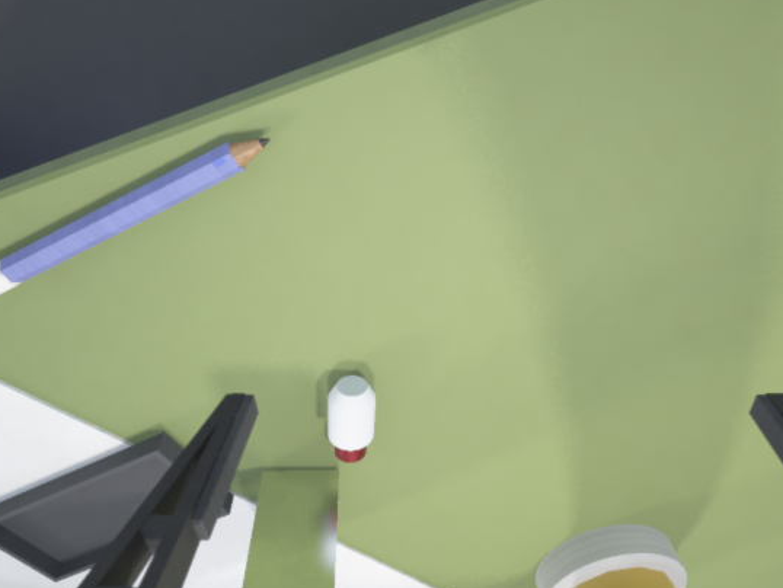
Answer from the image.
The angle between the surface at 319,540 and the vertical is 0 degrees.
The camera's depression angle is 58 degrees.
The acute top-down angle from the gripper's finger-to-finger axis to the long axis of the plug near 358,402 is 83 degrees.
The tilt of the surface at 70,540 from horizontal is 0 degrees.
